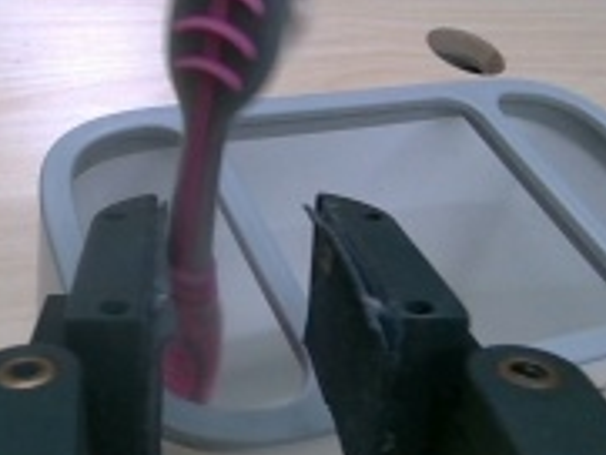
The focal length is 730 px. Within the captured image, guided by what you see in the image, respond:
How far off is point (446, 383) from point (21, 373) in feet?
0.14

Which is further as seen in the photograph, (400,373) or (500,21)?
(500,21)

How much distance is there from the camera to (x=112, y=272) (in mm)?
81

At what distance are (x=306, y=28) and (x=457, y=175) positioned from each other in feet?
0.81

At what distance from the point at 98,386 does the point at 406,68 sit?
0.39m

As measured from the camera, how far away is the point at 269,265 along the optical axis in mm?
119

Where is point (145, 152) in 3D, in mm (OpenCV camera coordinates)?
(-34, -16, 151)

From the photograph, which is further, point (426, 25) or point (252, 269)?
point (426, 25)

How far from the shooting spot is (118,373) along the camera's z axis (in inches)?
2.88

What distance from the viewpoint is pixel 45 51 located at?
0.34 metres

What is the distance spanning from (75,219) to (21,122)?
0.660ft

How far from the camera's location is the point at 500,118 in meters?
0.19

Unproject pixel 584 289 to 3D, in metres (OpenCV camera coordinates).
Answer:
(0.060, 0.014, 0.174)

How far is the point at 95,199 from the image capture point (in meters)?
0.14

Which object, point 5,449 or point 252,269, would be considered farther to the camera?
point 252,269

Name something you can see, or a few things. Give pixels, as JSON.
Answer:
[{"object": "pink-and-grey toothbrush", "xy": [212, 112]}]

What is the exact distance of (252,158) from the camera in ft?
0.56

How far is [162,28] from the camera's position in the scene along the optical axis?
386mm
